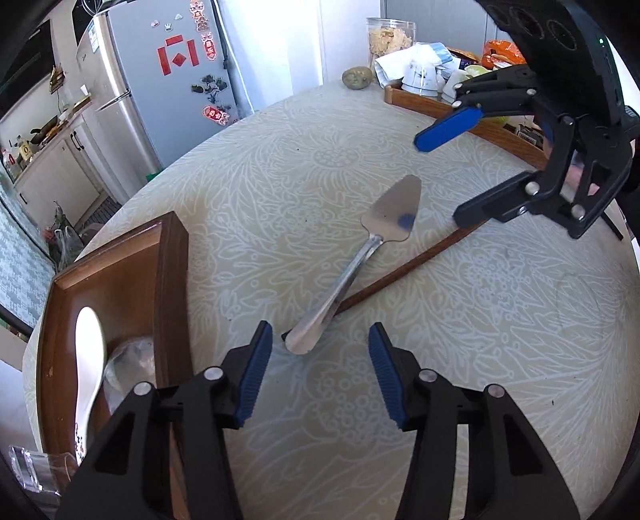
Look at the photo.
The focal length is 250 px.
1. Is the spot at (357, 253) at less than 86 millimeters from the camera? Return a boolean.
False
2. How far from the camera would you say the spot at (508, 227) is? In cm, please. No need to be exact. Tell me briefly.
Relative to the camera, the spot at (508, 227) sits at a depth of 16 centimeters.
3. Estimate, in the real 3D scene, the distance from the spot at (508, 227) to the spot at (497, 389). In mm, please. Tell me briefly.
The 3D distance between the spot at (508, 227) and the spot at (497, 389) comes to 159 millimeters.
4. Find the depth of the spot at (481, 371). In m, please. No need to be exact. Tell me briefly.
The distance from the camera to the spot at (481, 371) is 0.11 meters.
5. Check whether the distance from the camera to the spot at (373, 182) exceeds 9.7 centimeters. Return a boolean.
True
